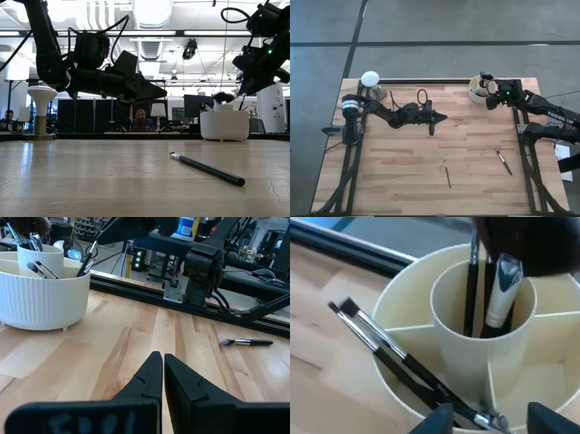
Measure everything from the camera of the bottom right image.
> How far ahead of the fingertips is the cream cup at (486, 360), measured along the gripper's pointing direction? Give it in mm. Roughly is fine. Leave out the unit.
65
